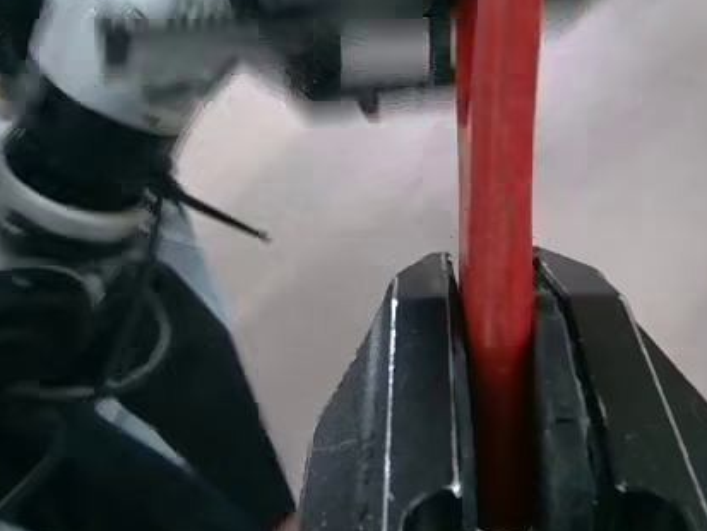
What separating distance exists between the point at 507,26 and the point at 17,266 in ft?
0.777

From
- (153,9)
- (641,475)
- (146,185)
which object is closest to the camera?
(641,475)

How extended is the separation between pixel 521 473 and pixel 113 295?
0.814 ft

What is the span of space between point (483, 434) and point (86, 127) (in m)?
0.206

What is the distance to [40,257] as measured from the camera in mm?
264

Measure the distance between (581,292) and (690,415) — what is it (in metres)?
0.018

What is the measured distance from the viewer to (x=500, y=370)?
0.070 metres

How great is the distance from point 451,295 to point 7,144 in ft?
0.722

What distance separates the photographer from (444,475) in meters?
0.059

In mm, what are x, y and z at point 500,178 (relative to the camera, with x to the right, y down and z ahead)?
(15, -9, 69)

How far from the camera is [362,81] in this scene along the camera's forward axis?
13.5 centimetres

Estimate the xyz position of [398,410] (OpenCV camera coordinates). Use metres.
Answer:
(0.004, 0.013, 0.064)

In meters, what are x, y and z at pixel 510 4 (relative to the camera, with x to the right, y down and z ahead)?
(0.017, -0.028, 0.069)

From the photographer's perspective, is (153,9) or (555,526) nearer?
(555,526)

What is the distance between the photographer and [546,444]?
62 millimetres

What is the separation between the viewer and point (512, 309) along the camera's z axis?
69mm

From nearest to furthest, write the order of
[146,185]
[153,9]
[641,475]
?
[641,475]
[153,9]
[146,185]

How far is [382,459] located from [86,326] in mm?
249

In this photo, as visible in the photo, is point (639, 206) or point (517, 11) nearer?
point (517, 11)

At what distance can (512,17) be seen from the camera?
0.225 ft

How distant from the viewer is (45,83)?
23.2 centimetres

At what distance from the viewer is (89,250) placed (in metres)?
0.271

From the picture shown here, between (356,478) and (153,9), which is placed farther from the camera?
(153,9)
